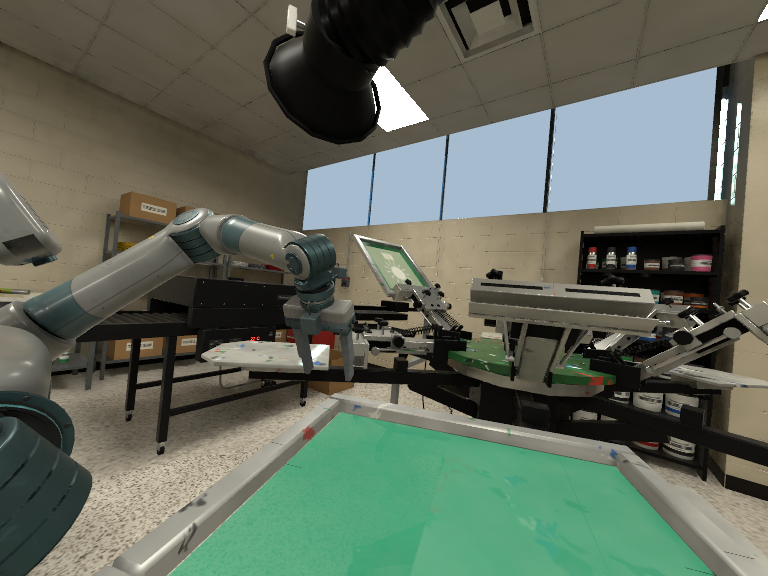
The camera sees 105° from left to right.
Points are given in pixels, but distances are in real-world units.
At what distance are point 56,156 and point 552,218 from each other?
211.35 inches

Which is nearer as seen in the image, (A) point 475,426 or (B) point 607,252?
(A) point 475,426

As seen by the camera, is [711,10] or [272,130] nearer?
[711,10]

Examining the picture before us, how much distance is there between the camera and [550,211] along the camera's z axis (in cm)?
328.3

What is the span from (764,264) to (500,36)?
257.3 cm

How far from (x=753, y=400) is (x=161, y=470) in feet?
13.38

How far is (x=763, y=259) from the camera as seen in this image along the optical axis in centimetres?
213.0

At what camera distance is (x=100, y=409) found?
8.269 feet

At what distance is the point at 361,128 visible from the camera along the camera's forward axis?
30.79 inches

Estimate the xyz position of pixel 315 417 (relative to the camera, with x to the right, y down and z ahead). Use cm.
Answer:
(-13.3, 25.1, 56.6)

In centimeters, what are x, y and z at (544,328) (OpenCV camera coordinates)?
(44.3, 11.2, 80.8)

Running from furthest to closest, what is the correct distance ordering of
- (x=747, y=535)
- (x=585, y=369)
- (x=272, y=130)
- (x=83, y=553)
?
(x=272, y=130) → (x=747, y=535) → (x=83, y=553) → (x=585, y=369)

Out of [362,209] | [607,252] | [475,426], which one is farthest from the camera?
[362,209]

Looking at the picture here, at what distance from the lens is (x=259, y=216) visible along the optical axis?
5006 mm

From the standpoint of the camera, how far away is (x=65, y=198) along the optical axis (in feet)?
10.40

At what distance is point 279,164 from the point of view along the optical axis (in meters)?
5.05

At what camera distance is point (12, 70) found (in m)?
2.83

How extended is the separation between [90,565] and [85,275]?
4.824 ft

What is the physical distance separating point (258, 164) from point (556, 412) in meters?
5.34

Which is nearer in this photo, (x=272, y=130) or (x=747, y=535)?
(x=747, y=535)

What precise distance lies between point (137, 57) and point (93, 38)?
305mm

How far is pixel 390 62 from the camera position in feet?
8.52

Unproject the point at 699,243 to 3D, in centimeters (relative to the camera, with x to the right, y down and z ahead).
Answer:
(275.3, -38.8, 255.2)
